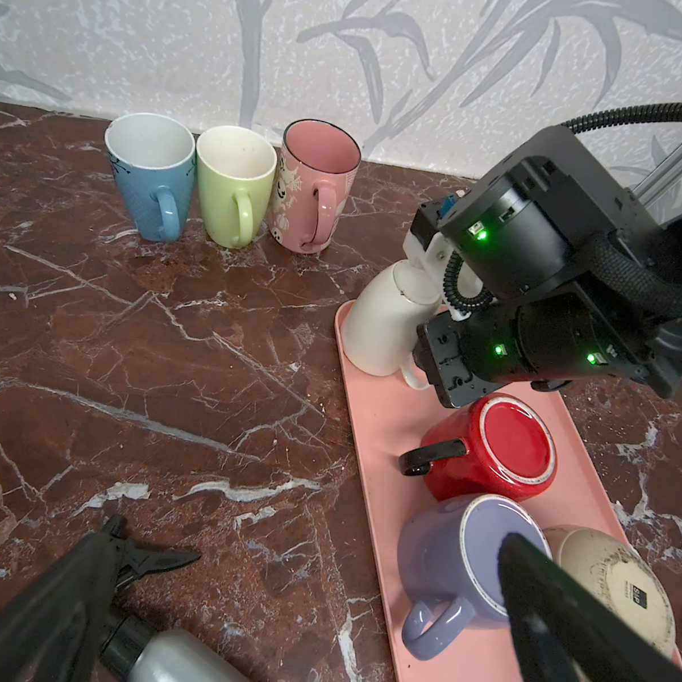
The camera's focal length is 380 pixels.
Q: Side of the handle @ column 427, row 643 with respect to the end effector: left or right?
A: Right
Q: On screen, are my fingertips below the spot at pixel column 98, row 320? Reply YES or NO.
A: YES
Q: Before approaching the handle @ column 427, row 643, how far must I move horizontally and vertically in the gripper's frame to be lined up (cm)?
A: Right by 8.1 cm; down by 19.9 cm
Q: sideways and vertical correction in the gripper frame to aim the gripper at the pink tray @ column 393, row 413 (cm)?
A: Right by 9.2 cm; down by 15.7 cm
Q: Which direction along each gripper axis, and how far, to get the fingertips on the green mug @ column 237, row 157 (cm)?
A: Left by 7.6 cm; up by 6.6 cm; forward by 41.7 cm
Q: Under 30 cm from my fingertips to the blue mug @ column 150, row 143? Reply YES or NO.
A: NO
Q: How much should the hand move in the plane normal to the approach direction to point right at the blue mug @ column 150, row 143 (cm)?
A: Left by 16.4 cm; up by 8.0 cm
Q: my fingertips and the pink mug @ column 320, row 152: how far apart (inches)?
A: About 17.1 in
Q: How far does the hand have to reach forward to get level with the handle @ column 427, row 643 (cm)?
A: About 8.3 cm
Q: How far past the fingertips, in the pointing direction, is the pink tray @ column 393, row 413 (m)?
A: About 0.265 m
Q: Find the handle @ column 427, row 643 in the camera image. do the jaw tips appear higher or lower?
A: Higher
